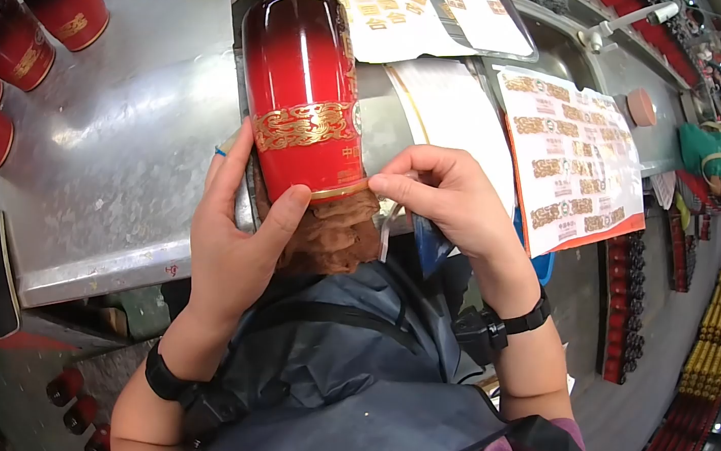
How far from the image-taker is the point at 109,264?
9.53 inches

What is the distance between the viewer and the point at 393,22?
0.350 m

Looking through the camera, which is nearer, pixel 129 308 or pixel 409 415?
pixel 409 415

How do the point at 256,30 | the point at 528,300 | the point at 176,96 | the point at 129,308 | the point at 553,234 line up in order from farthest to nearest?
the point at 129,308
the point at 553,234
the point at 176,96
the point at 528,300
the point at 256,30

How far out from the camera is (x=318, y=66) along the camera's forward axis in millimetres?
203

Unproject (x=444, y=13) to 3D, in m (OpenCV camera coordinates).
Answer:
(0.124, -0.314, 0.376)

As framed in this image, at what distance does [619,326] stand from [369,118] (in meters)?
1.996

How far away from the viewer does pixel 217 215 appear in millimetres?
200

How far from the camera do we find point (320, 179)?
210mm

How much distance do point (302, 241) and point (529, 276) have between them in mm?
198

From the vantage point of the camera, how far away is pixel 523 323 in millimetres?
254

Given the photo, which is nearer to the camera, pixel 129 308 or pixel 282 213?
pixel 282 213

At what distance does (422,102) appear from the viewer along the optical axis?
1.171 feet

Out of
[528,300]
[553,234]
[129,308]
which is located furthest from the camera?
[129,308]

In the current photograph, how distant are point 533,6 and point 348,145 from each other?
0.625 metres

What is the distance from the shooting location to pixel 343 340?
1.041 ft

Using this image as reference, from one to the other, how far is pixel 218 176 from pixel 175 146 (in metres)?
0.119

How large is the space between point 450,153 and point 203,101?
9.98 inches

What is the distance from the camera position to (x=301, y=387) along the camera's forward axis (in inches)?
10.94

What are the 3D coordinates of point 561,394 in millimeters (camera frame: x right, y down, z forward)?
(240, 199, 275)

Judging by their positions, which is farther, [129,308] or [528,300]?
[129,308]

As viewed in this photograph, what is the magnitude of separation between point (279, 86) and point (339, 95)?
1.73 inches

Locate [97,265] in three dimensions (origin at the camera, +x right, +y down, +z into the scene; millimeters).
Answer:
(-271, 40, 237)
